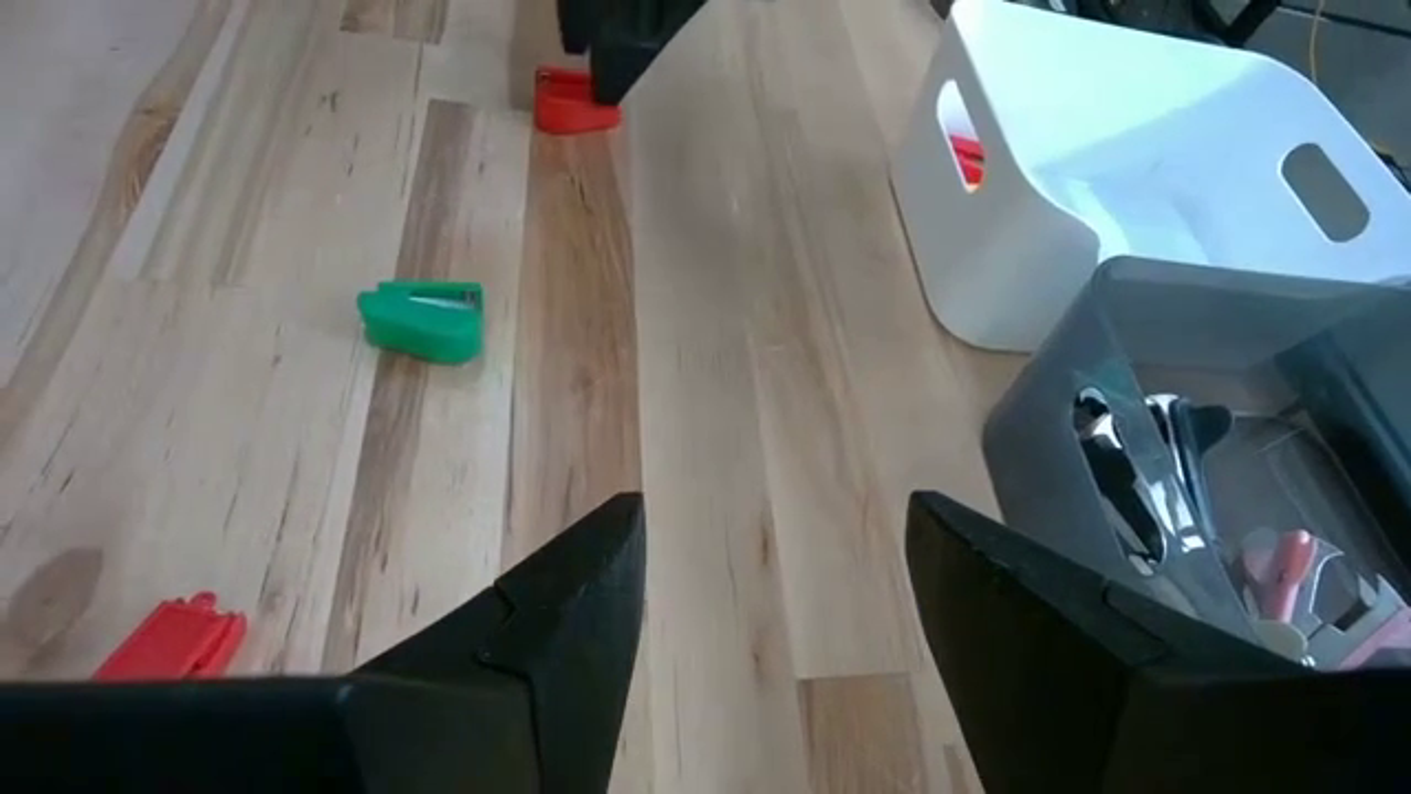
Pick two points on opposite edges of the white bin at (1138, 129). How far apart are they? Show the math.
Actual size ≈ 20.9 cm
Opposite edges: (898, 194), (1335, 109)
Size in the image = √((1335 − 898)² + (194 − 109)²) = 445 px
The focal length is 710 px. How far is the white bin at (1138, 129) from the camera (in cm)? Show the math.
Distance = focal length × actual size ÷ size in the image = 710 × 20.9 ÷ 445 = 33.3 cm
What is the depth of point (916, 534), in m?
0.10
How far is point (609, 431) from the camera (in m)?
0.24
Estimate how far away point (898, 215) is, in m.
0.34
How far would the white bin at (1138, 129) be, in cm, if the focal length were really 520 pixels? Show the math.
Distance = focal length × actual size ÷ size in the image = 520 × 20.9 ÷ 445 = 24.4 cm
